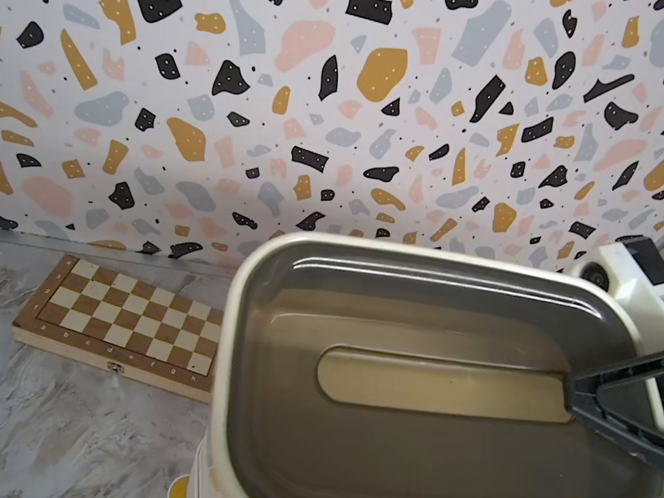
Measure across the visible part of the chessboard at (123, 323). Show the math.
True span ≈ 12.2 cm
Edges: (108, 370), (138, 281)
Span in pixels = √((138 − 108)² + (370 − 281)²) = 94 px
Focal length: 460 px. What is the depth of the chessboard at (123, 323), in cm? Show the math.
Depth = focal length × true span / span in pixels = 460 × 12.2 / 94 = 59.7 cm
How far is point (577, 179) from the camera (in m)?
0.71
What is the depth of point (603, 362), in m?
0.23
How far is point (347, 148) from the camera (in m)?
0.62
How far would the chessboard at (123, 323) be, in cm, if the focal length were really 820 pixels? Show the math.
Depth = focal length × true span / span in pixels = 820 × 12.2 / 94 = 106.4 cm
